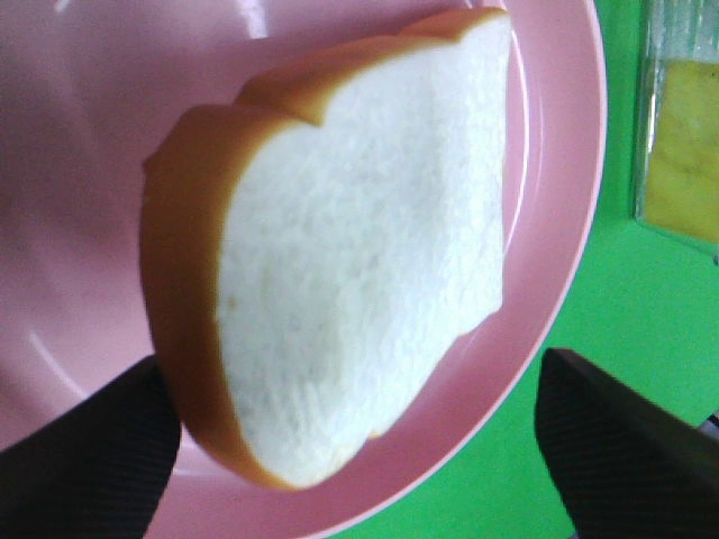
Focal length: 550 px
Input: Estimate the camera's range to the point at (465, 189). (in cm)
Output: 14 centimetres
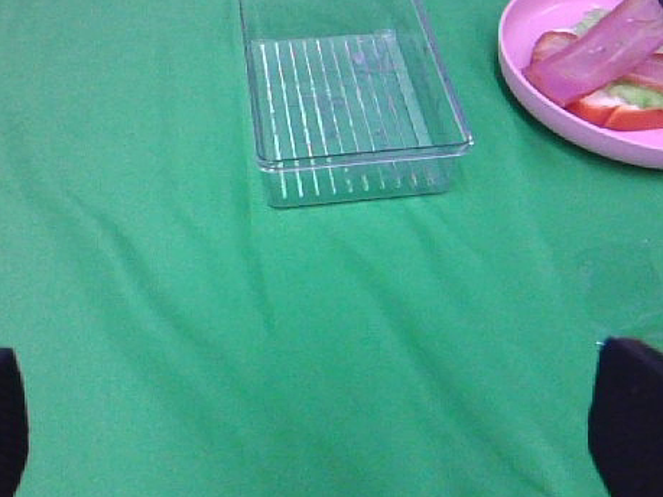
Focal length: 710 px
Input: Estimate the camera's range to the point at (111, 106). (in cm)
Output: 51 centimetres
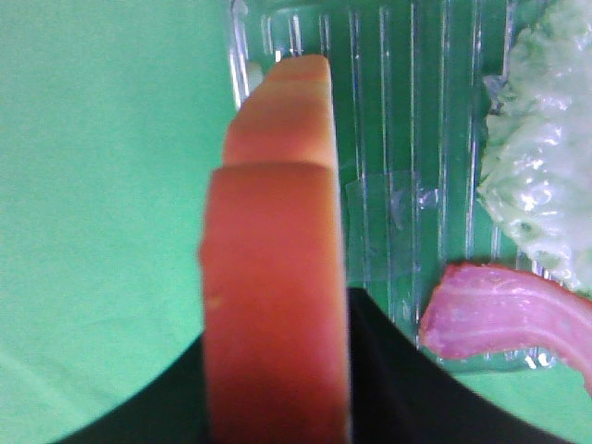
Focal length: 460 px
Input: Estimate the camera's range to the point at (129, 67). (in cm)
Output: 18 centimetres
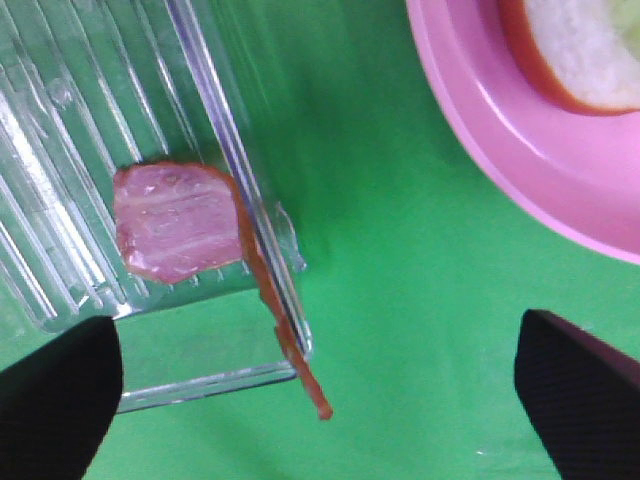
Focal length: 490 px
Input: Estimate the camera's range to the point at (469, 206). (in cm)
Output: 19 centimetres
